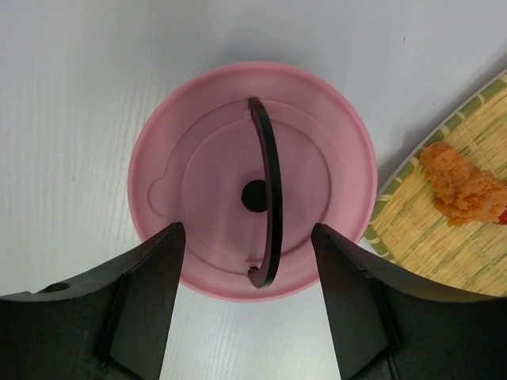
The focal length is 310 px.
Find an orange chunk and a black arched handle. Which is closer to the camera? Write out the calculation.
Orange chunk: pixel (463, 186), depth ≈ 20.1 cm
Black arched handle: pixel (269, 198), depth ≈ 13.0 cm
Compare the depths: 13.0 < 20.1
Closer to the camera: black arched handle
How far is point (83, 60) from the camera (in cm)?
19.0
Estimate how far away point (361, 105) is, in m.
0.213
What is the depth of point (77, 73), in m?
0.191
